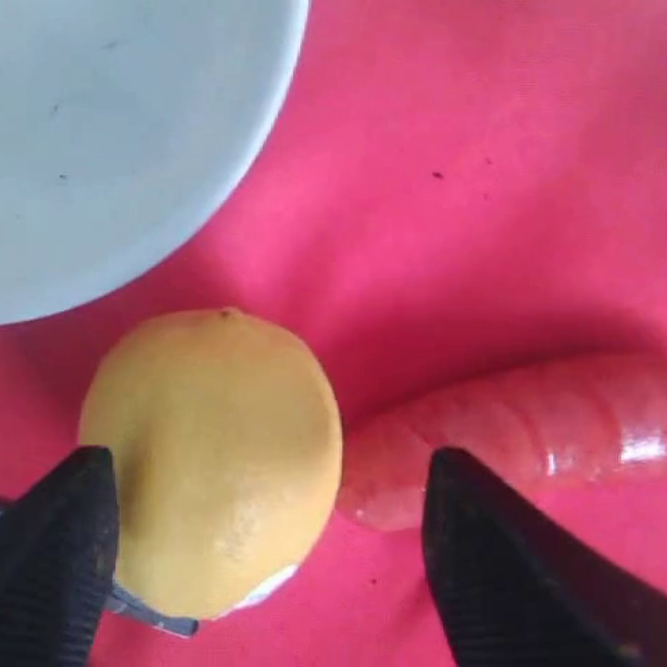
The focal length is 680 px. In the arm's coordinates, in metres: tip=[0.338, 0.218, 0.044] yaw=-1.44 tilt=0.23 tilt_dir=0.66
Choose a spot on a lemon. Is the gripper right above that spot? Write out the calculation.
Lemon: at (209, 460)
Where the gripper would land: (280, 484)
Offset right in the image ≈ -0.012 m
Offset up in the image ≈ 0.005 m
Image right, in the arm's axes = (cos(yaw), sin(yaw)) = (cos(-1.44), sin(-1.44)) = (0.130, -0.991)
Image up, in the arm's axes = (-sin(yaw), cos(yaw)) = (0.991, 0.130)
Move = offset right · image right + offset up · image up = -0.012 · (0.130, -0.991) + 0.005 · (0.991, 0.130) = (0.003, 0.013) m
Goal = tip + move = (0.338, 0.218) + (0.003, 0.013) = (0.341, 0.231) m
Length of the move = √(0.003² + 0.013²) = 0.013 m
Lined up (within 0.02 m)? 0.013 < 0.02, so yes
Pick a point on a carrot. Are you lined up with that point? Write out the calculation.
Carrot: at (535, 432)
Where the gripper would land: (280, 484)
Offset right in the image ≈ 0.053 m
Offset up in the image ≈ 0.004 m
Image right, in the arm's axes = (cos(yaw), sin(yaw)) = (cos(-1.44), sin(-1.44)) = (0.130, -0.991)
Image up, in the arm's axes = (-sin(yaw), cos(yaw)) = (0.991, 0.130)
Move = offset right · image right + offset up · image up = 0.053 · (0.130, -0.991) + 0.004 · (0.991, 0.130) = (0.011, -0.052) m
Goal = tip + move = (0.338, 0.218) + (0.011, -0.052) = (0.349, 0.166) m
Length of the move = √(0.011² + (-0.052)²) = 0.053 m
Lined up (within 0.02 m)? 0.053 ≥ 0.02, so no
